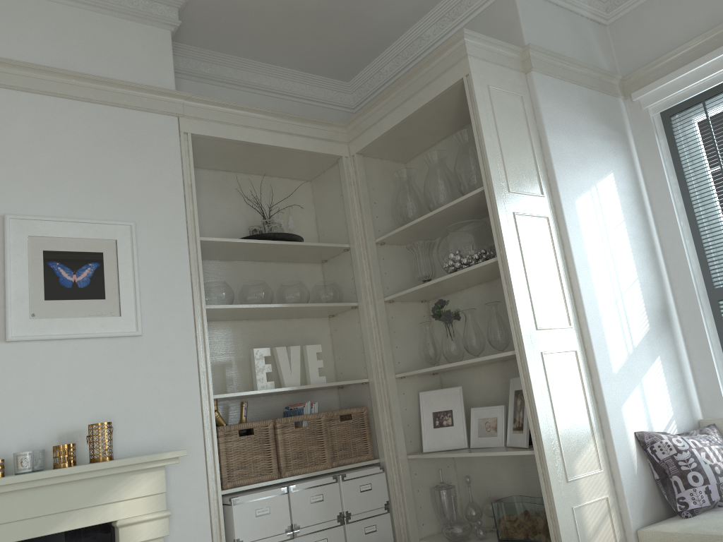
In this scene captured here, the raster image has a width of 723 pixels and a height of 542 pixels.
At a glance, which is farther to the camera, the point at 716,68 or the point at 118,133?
the point at 716,68

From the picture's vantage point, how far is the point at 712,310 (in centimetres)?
306

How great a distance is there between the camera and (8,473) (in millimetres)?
2224

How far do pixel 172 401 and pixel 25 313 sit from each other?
67cm

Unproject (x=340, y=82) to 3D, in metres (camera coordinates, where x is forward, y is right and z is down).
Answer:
(4.09, -0.14, -1.23)

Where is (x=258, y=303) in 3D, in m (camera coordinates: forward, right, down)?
(3.09, -0.51, 0.16)

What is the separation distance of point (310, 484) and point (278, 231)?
4.15ft

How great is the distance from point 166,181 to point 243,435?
49.3 inches

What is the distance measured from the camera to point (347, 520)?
2919 mm

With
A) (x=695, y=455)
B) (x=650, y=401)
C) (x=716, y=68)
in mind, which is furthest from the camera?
(x=716, y=68)

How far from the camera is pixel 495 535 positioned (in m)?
2.97

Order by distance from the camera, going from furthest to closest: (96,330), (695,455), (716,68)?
(716,68) → (695,455) → (96,330)

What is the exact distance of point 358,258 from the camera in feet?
11.1

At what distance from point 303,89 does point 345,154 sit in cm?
71

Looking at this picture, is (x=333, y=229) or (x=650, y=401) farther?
(x=333, y=229)

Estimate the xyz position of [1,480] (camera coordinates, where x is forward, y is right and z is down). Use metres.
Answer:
(2.01, -1.16, 0.68)

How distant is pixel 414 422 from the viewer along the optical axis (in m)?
3.28

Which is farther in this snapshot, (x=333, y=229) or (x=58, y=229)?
(x=333, y=229)

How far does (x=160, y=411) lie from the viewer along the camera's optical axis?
8.47 feet

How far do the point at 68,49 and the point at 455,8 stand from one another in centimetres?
197

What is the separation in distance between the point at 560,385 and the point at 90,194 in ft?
6.98

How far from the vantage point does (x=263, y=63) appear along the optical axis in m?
3.76

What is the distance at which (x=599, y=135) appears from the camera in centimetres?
322
